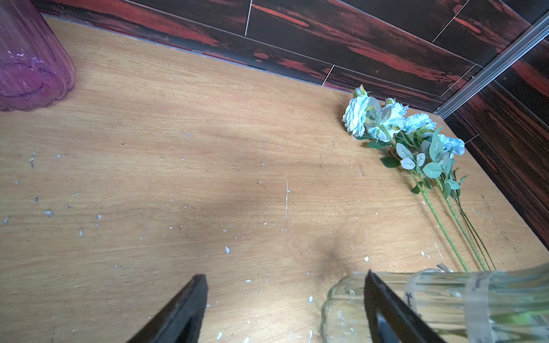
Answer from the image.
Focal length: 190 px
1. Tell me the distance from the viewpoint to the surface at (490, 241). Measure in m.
0.398
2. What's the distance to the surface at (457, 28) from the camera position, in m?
0.460
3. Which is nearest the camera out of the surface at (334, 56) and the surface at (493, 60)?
surface at (334, 56)
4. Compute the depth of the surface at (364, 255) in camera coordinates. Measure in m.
0.272
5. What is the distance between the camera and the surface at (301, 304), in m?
0.210
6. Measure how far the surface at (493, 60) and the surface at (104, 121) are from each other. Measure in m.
0.940
